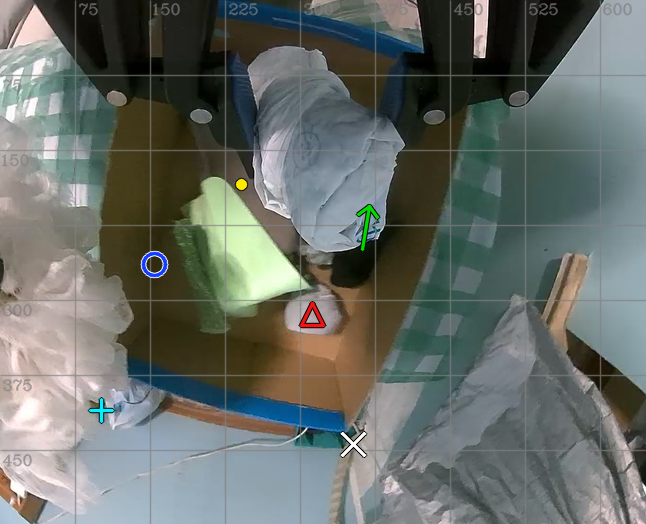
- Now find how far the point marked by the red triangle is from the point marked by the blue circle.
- Around 7 inches
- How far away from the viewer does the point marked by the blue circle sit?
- Around 10 inches
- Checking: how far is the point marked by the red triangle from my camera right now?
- Around 10 inches
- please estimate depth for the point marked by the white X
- Around 40 inches
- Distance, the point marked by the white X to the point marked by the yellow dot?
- Around 45 inches
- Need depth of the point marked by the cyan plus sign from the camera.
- Around 37 inches
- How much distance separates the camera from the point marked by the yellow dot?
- Around 9 inches
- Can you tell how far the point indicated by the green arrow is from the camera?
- Around 3 inches
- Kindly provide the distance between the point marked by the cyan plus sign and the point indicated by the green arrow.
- Around 60 inches
